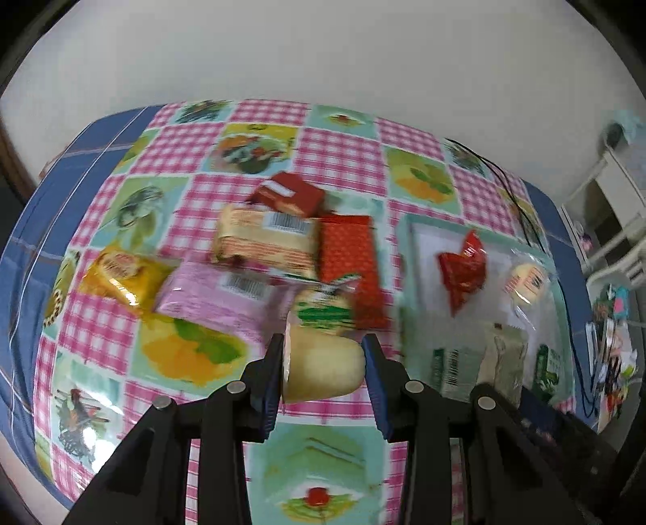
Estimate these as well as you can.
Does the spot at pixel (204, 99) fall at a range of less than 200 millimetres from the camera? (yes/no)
No
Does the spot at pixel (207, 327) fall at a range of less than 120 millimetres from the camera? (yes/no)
No
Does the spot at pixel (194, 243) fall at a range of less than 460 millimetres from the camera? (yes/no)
Yes
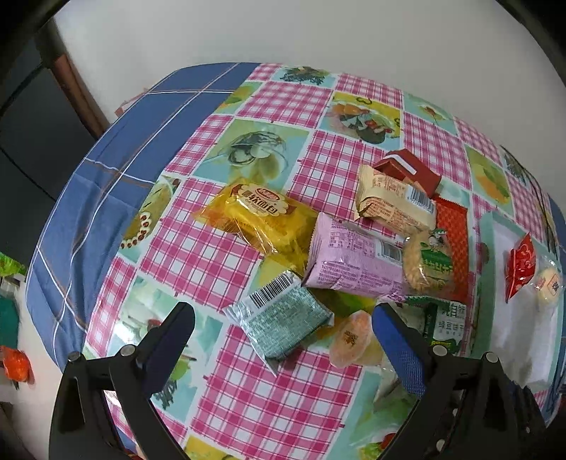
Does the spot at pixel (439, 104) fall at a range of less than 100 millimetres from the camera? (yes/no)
No
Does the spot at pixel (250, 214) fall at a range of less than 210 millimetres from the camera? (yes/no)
Yes
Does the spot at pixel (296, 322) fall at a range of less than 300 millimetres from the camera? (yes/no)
Yes
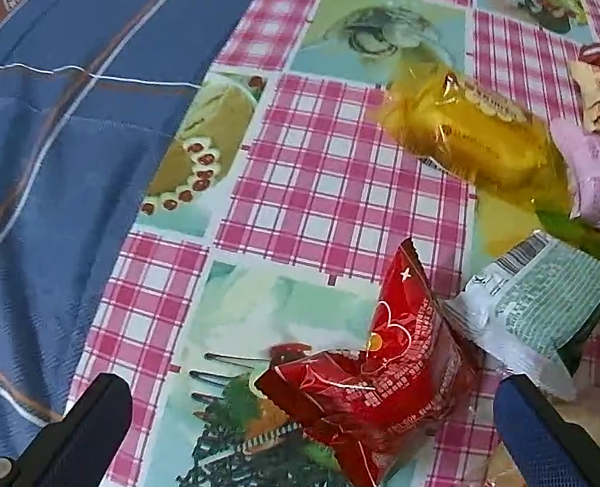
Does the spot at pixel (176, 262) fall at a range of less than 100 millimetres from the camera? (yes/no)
No
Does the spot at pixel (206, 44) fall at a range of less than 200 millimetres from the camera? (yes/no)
No
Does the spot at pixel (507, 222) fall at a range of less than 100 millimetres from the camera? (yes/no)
No
